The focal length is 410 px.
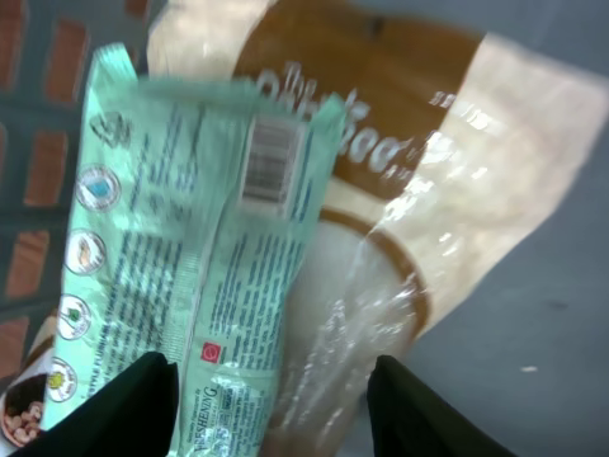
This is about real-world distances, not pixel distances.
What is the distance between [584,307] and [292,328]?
0.098 metres

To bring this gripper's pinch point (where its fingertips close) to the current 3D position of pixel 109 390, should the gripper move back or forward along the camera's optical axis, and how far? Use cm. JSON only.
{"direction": "back", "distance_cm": 2.5}

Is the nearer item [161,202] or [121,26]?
[161,202]

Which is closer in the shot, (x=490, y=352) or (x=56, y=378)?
(x=56, y=378)

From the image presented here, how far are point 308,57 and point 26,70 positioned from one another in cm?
9.0

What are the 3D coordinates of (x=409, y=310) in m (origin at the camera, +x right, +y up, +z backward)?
(0.035, -0.028, -0.145)

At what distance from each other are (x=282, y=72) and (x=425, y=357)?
114mm

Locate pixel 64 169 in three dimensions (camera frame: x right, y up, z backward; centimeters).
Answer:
(-8.8, 2.2, -14.3)

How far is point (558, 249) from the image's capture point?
0.479ft

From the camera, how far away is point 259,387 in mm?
126

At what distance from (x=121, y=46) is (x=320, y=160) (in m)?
0.087

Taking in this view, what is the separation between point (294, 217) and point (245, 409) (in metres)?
0.061

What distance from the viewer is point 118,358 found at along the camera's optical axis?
0.118m

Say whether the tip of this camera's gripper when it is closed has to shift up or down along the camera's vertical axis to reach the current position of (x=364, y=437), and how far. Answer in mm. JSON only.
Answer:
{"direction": "down", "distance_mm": 49}

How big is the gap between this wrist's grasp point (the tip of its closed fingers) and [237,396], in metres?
0.035

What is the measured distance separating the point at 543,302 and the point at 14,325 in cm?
19.3

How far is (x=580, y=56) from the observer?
14.2 centimetres

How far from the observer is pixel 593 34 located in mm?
141

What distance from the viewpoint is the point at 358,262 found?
0.456 feet

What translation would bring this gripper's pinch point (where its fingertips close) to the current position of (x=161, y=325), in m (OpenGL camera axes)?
(-0.033, 0.005, -0.026)

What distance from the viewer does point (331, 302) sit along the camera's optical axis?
0.139m

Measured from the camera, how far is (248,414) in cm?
12.5

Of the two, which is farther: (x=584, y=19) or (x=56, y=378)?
(x=584, y=19)

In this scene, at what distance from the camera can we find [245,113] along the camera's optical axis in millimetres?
129

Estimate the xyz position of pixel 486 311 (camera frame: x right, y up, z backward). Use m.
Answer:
(0.063, -0.029, -0.151)
